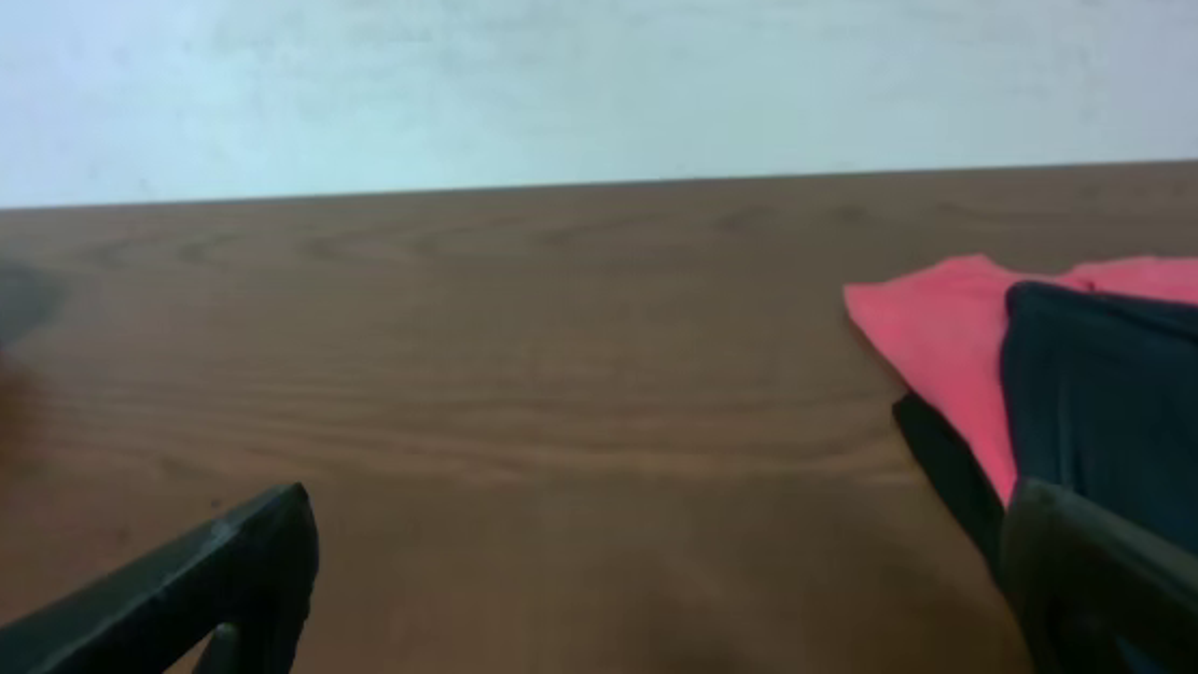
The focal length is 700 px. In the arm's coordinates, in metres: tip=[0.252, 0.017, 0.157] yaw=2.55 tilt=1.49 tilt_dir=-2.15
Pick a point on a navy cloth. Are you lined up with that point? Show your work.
Navy cloth: at (1179, 401)
Where the gripper would land, going straight down: below the picture
Offset right in the picture ≈ 0.223 m
Offset up in the picture ≈ 0.184 m
Picture right, in the arm's axes = (cos(yaw), sin(yaw)) = (cos(2.55), sin(2.55)) = (-0.830, 0.558)
Picture up, in the arm's axes = (-sin(yaw), cos(yaw)) = (-0.558, -0.830)
Move = offset right * picture right + offset up * picture up = 0.223 * (-0.830, 0.558) + 0.184 * (-0.558, -0.830) = (-0.288, -0.028) m
Goal = tip + move = (0.252, 0.017) + (-0.288, -0.028) = (-0.036, -0.011) m
Distance to move = sqrt((-0.288)^2 + (-0.028)^2) = 0.289 m
Lined up (within 0.02 m)? 0.289 >= 0.02, so no
